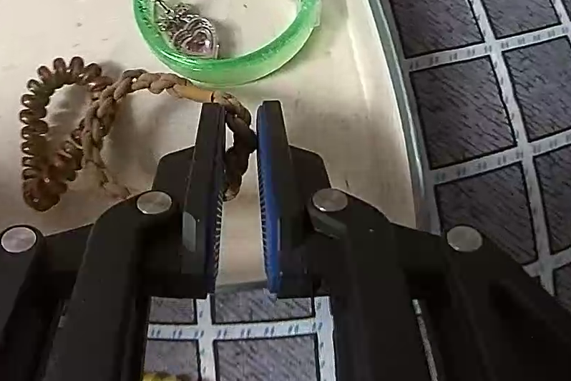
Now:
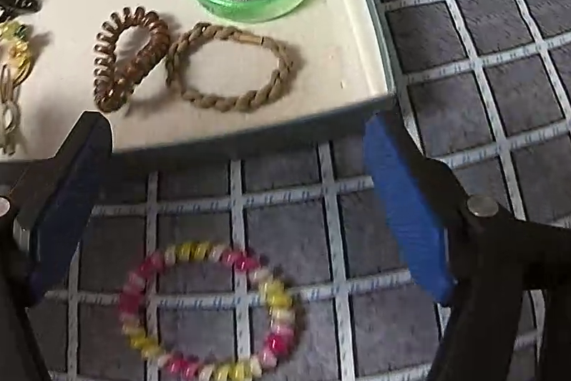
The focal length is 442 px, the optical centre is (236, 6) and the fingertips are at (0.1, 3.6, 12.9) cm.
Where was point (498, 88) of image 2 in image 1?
[547, 183]
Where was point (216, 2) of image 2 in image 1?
[176, 60]
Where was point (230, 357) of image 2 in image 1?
out of view
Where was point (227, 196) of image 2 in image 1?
[194, 325]
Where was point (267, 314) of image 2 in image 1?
out of view
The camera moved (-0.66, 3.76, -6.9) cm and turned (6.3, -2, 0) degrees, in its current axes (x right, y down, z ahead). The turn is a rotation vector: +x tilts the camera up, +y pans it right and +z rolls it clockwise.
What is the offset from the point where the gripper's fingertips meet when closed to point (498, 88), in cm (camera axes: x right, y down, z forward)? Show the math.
In image 1: (547, 183)
Lens distortion: too large to triangulate
Depth ≈ 17.4 cm
Right of the camera ≈ 12.0 cm
Down from the camera ≈ 3.8 cm
From the fingertips = (right, down, depth) - fingertips = (12.0, 3.8, 17.4) - (0.1, 3.6, 12.9) = (11.9, 0.2, 4.5) cm
Is that point where the fingertips would close? no
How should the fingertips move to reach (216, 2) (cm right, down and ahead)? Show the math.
In image 1: (176, 60)
Lens distortion: small
Corrected for the turn = (176, 60) rotated by (-6.3, 2, 0) degrees = (191, 110)
Disparity in y = 110 - 2 = 108 px
Pixels from centre = 110 - 6 = 104 px
Depth = (focal length × move down - pixels from centre × move ahead) / disparity = (442 × 3.76 - 104 × (-6.9)) / 108 = (1661.92 - (-717.6)) / 108 = 2379.52 / 108 = 22.0 cm
Right of the camera = (x - centre x) × depth / focal length = (216 - 236) × 22.0 / 442 = -1.0 cm
Down from the camera = (y - centre y) × depth / focal length = (2 - 6) × 22.0 / 442 = -0.2 cm
From the fingertips = (right, down, depth) - fingertips = (-1.0, -0.2, 22.0) - (0.1, 3.6, 12.9) = (-1.1, -3.8, 9.1) cm
Is that point where the fingertips would close? no
